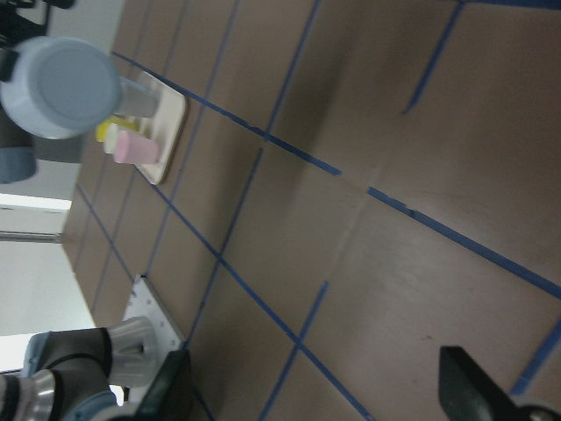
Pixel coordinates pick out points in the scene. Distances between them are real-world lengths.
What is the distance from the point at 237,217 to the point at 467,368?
0.61m

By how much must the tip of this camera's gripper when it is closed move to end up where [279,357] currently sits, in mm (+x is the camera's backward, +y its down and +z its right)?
(-449, 164, -20)

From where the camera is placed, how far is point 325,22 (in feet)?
1.98

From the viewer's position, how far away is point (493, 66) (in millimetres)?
418

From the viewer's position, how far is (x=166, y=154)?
3.088ft

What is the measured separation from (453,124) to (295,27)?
334 millimetres

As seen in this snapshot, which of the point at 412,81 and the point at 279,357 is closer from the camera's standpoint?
the point at 412,81

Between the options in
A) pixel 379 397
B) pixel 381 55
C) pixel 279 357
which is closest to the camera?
pixel 379 397

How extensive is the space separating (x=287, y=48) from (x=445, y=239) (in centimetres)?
41.0

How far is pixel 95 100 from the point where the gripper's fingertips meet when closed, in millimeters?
289

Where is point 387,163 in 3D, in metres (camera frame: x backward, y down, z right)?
(-0.502, -0.055, 0.126)

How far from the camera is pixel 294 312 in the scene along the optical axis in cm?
59.1

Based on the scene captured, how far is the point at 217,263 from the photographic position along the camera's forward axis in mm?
751

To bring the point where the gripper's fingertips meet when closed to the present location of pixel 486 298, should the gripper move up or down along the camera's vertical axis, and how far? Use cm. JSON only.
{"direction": "down", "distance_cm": 3.0}

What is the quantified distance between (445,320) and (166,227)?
65.6 cm

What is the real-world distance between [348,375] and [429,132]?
1.034 ft

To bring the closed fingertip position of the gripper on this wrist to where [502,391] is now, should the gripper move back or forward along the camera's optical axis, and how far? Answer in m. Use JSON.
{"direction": "back", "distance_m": 0.046}

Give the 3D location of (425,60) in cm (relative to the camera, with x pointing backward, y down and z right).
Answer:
(-47.7, -17.4, 16.5)

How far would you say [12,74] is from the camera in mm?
311

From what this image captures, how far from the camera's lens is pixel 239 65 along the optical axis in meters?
0.76

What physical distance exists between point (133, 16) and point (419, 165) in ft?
3.59

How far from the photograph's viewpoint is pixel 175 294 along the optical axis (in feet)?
2.80

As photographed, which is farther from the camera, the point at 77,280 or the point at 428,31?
the point at 77,280

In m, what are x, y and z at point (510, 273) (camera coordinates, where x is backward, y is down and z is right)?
(-0.387, 0.063, 0.215)

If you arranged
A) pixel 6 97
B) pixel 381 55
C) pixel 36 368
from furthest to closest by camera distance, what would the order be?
pixel 36 368, pixel 381 55, pixel 6 97

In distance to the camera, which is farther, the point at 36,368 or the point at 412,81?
the point at 36,368

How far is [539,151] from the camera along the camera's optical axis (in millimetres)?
379
